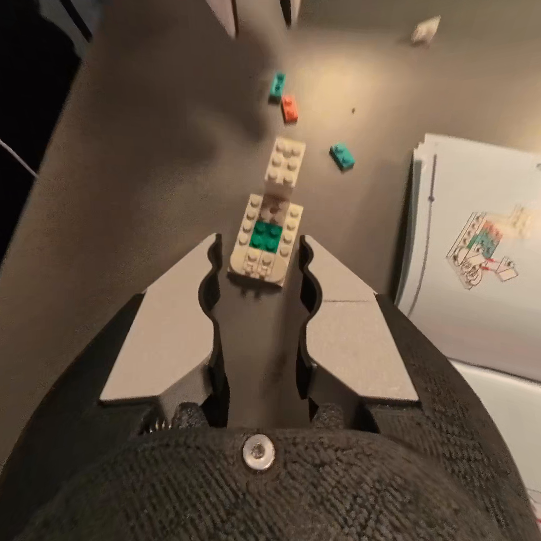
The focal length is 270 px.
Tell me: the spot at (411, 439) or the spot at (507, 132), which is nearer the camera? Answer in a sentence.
When the spot at (411, 439) and the spot at (507, 132) are compared by distance to the camera, the closer is the spot at (411, 439).
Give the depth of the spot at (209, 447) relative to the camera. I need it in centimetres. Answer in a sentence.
In camera coordinates, the spot at (209, 447) has a depth of 5 cm.
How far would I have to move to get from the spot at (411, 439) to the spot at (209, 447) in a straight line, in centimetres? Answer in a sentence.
The 3D distance between the spot at (411, 439) and the spot at (209, 447) comes to 4 cm.
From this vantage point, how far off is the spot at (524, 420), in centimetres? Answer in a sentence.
The spot at (524, 420) appears at a camera distance of 14 cm.
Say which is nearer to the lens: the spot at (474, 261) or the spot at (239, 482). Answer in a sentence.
Measured from the camera, the closer of the spot at (474, 261) and the spot at (239, 482) is the spot at (239, 482).
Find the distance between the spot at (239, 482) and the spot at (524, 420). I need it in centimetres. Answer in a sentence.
The direct distance between the spot at (239, 482) and the spot at (524, 420) works out to 17 cm.
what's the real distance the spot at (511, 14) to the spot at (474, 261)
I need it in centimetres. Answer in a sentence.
The straight-line distance between the spot at (511, 14) and the spot at (474, 261) is 19 cm.
